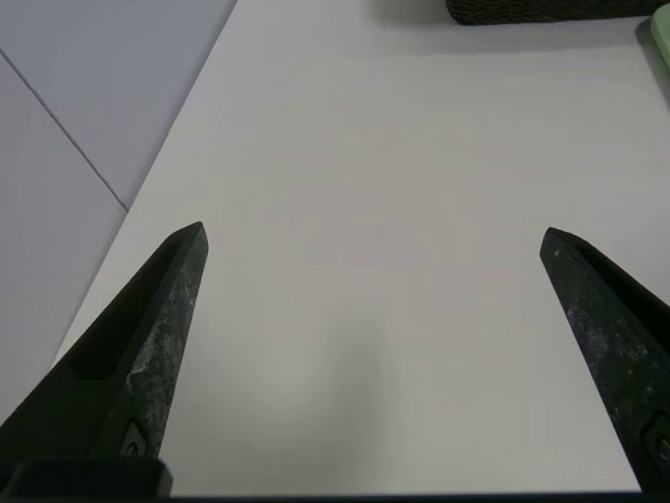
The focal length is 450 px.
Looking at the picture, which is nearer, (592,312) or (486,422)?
(592,312)

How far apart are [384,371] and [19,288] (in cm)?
22.5

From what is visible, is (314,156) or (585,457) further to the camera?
(314,156)

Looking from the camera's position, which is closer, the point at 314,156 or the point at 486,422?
the point at 486,422

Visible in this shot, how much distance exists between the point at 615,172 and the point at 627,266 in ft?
0.255

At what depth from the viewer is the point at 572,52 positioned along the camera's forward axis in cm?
39.0

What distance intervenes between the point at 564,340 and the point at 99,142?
341 millimetres

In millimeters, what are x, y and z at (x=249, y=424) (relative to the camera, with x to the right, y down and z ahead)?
(-46, 93, 243)

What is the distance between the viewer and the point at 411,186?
32.7 centimetres

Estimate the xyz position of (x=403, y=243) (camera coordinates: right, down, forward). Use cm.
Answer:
(4.5, -0.5, 29.7)

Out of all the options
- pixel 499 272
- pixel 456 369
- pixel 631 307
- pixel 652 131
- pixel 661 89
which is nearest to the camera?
pixel 631 307

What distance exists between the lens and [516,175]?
0.317m

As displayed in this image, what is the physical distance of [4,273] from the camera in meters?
0.264

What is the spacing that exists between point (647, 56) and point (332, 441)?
1.305 ft

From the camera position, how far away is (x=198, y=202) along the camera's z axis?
1.153ft

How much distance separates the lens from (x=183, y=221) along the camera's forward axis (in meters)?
0.341

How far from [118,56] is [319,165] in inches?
7.10

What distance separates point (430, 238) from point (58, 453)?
0.258 metres

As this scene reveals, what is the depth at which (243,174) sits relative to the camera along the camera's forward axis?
36.2 cm

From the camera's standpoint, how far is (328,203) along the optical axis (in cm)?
32.9

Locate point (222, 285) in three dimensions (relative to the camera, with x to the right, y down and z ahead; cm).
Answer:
(-7.4, 2.2, 30.0)

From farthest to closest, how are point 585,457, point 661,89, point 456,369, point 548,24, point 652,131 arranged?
point 548,24, point 661,89, point 652,131, point 456,369, point 585,457

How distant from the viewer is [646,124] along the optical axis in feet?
1.070
